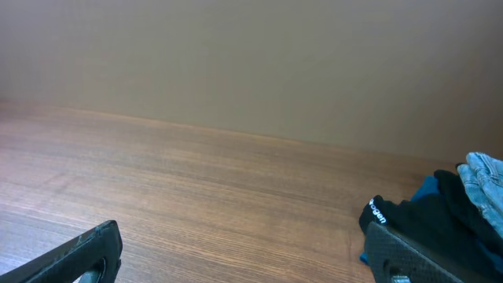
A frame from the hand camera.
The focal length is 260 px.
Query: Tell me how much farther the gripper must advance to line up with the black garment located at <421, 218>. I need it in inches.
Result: 8.3
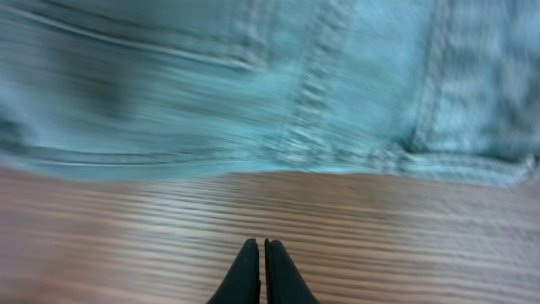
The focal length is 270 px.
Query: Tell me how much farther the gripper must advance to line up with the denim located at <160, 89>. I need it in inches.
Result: 3.6
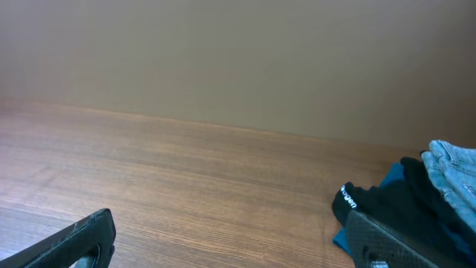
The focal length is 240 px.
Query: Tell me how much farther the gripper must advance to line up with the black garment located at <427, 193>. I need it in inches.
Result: 8.9
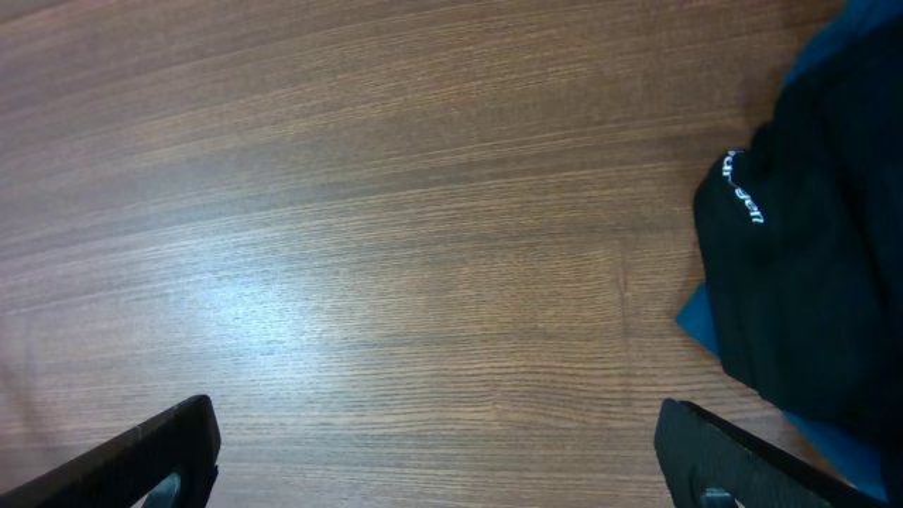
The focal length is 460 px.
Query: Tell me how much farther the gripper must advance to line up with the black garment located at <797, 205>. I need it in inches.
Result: 5.3
